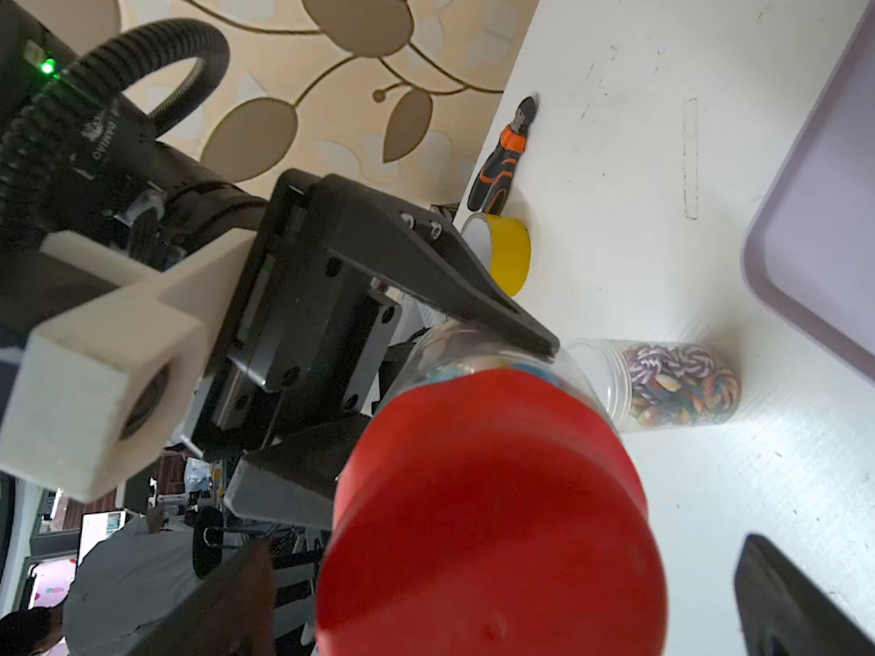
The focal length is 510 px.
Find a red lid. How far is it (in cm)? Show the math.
Position in the image: (490, 605)
Edge pixels: (325, 558), (659, 558)
Size in pixels = 659 - 325 = 334 px
Physical size ≈ 5.4 cm
Distance = focal length × physical size / size in pixels = 510 × 5.4 / 334 = 8.2 cm
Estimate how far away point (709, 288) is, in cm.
36.8
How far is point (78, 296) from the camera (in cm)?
10.7
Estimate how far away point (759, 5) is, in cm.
35.0
